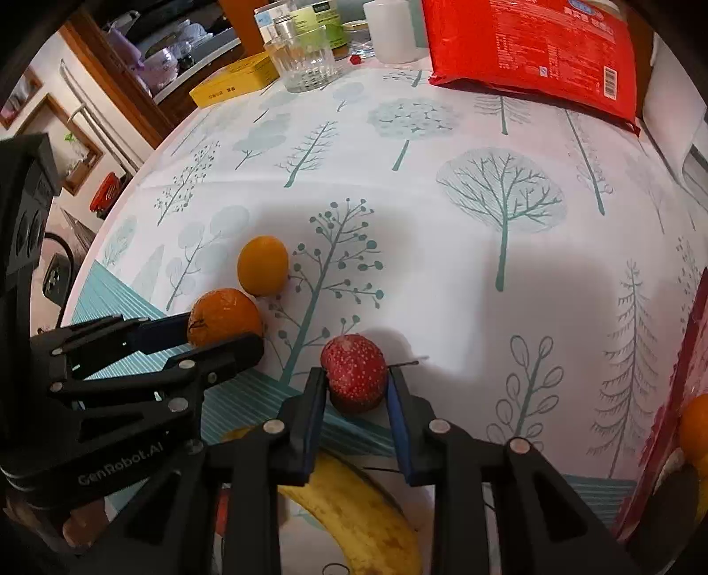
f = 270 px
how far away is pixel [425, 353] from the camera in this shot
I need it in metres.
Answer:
0.133
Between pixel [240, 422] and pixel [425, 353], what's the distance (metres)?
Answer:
0.114
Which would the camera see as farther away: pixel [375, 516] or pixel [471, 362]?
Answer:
pixel [471, 362]
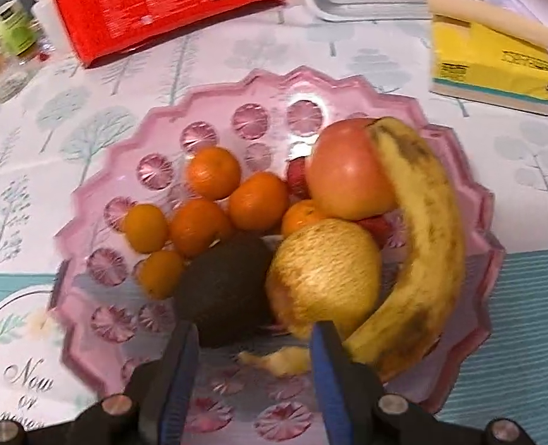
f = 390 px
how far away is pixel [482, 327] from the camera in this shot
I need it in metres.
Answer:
0.164
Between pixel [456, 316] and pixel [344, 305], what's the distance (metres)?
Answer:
0.061
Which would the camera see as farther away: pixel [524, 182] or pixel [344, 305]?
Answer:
pixel [524, 182]
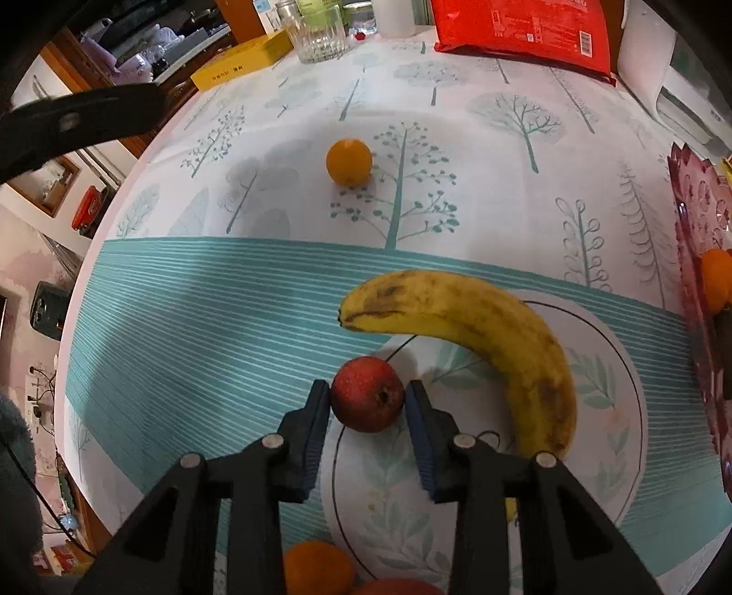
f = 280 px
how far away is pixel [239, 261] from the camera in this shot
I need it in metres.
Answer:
0.180
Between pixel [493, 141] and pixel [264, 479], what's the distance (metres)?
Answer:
0.248
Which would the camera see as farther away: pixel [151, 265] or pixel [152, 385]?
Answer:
pixel [151, 265]
